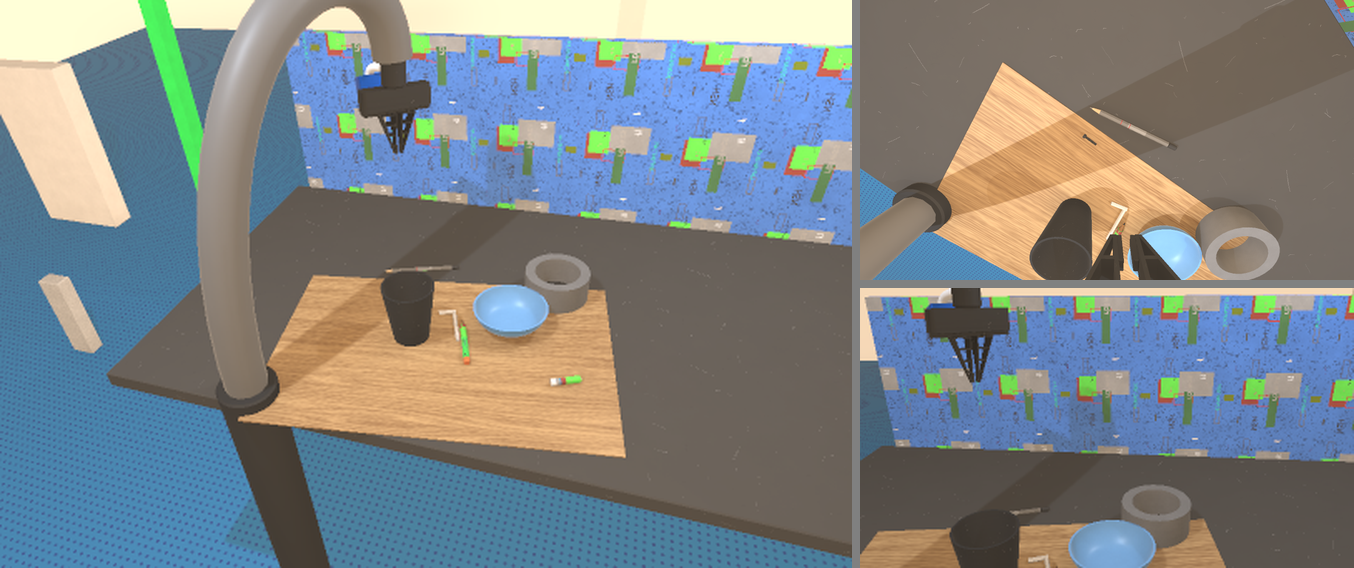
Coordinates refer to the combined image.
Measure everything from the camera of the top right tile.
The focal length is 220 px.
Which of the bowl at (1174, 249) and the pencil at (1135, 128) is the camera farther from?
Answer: the bowl
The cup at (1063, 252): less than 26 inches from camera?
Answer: yes
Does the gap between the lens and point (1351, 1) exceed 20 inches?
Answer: no
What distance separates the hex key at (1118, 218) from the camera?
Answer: 15.0 inches
